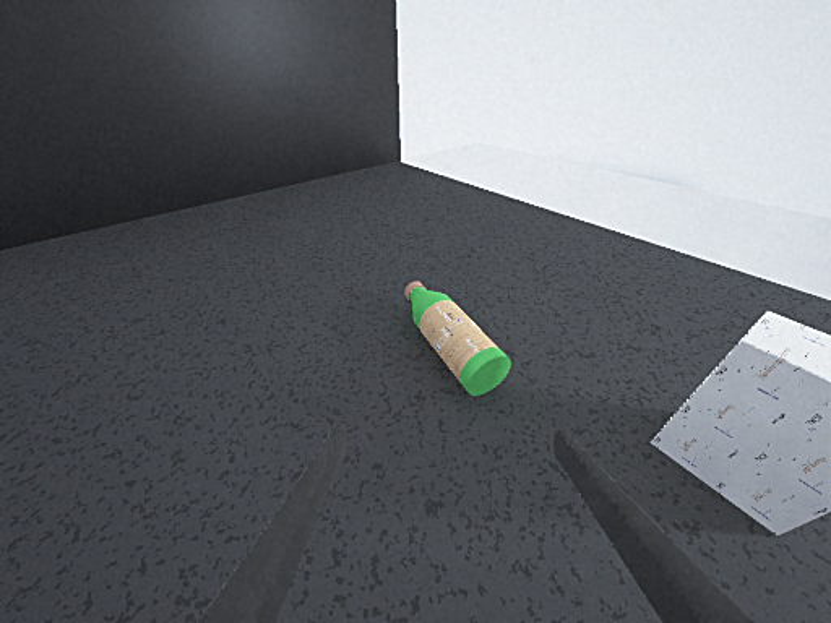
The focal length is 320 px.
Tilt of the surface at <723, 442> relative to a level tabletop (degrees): 90
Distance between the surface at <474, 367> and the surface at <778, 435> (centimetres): 22.6
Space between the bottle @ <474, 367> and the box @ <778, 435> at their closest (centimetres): 14.7
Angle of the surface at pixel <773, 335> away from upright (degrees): 90
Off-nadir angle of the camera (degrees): 51
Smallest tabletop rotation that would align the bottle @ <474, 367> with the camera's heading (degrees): 27
